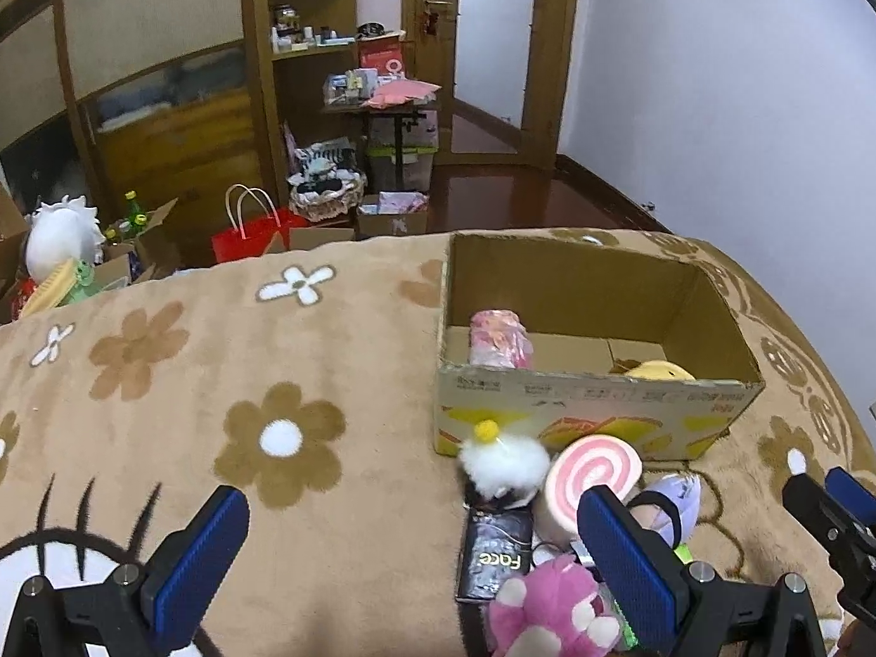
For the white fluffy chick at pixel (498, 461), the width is 2 in.
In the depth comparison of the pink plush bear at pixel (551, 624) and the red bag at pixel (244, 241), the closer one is the pink plush bear.
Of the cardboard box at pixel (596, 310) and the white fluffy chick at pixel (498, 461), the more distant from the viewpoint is the cardboard box.
